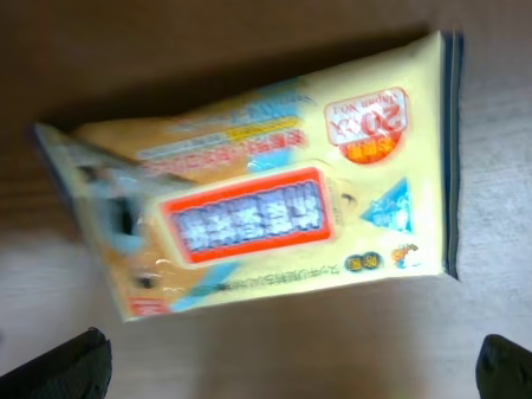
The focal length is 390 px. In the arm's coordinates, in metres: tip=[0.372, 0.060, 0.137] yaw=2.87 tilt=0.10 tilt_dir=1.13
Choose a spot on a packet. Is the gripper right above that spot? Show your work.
Packet: at (273, 194)
Where the gripper would land: (297, 171)
Error right in the image ≈ -0.012 m
Error up in the image ≈ -0.013 m
Image right, in the arm's axes = (cos(yaw), sin(yaw)) = (cos(2.87), sin(2.87)) = (-0.963, 0.268)
Image up, in the arm's axes = (-sin(yaw), cos(yaw)) = (-0.268, -0.963)
Move = error right × image right + error up × image up = -0.012 × (-0.963, 0.268) + (-0.013) × (-0.268, -0.963) = (0.015, 0.009) m
Target = tip + move = (0.372, 0.060) + (0.015, 0.009) = (0.387, 0.069) m
Distance to move = √(0.015² + 0.009²) = 0.017 m
Lined up (within 0.02 m)? 0.017 < 0.02, so yes
